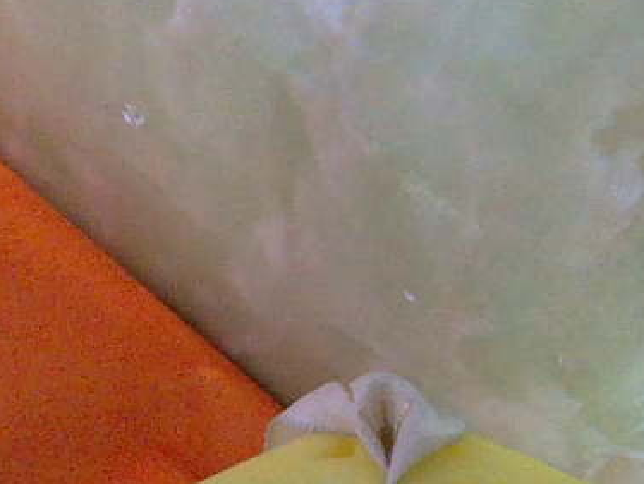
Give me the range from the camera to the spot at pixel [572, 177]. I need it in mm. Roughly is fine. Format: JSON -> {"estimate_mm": 75}
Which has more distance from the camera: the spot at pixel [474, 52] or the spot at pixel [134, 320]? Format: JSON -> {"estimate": "spot at pixel [134, 320]"}
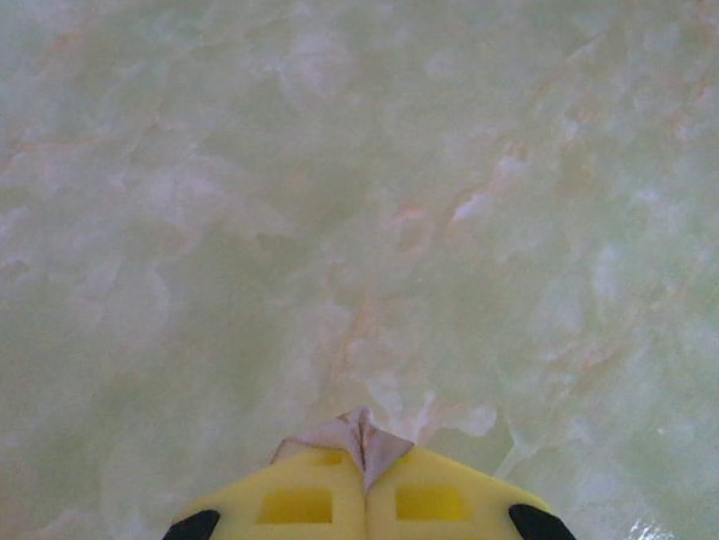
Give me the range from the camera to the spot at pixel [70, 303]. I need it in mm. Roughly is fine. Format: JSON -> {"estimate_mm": 170}
